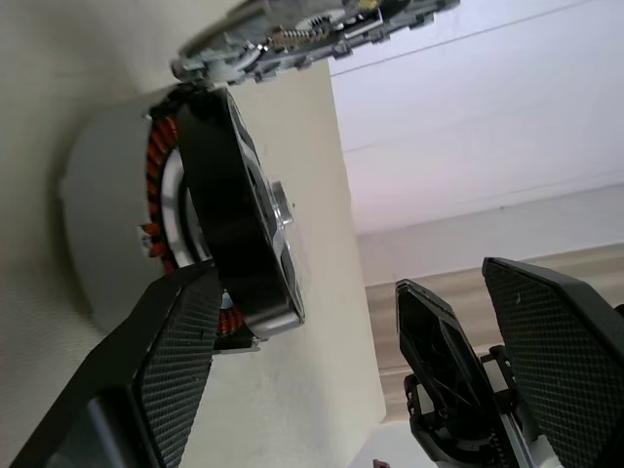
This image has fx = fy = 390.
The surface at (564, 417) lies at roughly 0.07 meters from the camera.
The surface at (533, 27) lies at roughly 0.77 meters from the camera.
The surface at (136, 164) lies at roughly 0.10 meters from the camera.
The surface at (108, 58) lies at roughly 0.12 meters from the camera.
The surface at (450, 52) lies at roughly 0.81 meters from the camera.
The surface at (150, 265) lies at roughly 0.10 meters from the camera.
